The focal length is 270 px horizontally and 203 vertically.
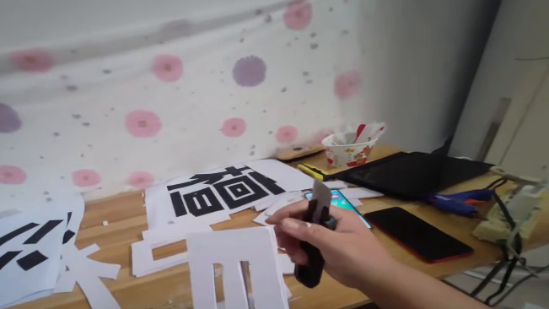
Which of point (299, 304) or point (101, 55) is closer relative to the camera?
point (299, 304)

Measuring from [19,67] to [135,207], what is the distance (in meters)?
0.45

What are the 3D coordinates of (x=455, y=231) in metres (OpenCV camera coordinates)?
(0.279, 0.164, 0.455)

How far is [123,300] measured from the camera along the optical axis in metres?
0.32

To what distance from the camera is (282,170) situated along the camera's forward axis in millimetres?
729

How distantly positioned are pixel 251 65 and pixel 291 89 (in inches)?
5.70

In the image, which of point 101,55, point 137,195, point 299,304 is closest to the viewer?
point 299,304

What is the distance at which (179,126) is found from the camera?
0.71 metres

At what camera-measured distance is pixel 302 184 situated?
637 mm

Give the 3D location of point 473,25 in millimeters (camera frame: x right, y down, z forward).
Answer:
(561, -479, 1011)

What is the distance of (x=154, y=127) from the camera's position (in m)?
0.68

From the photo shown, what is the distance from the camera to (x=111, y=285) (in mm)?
348

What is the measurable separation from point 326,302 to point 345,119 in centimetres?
70.9

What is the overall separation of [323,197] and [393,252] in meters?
0.29

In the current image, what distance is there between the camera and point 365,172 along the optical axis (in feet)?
2.54

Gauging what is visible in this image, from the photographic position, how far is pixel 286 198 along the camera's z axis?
566 millimetres

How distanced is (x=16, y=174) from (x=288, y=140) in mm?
754

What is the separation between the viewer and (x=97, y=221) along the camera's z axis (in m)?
0.55

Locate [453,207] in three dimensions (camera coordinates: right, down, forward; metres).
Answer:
(0.290, 0.122, 0.488)

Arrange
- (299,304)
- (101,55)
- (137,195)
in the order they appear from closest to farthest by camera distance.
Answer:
1. (299,304)
2. (101,55)
3. (137,195)

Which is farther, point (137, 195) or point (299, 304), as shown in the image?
point (137, 195)

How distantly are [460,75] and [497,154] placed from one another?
1.235ft
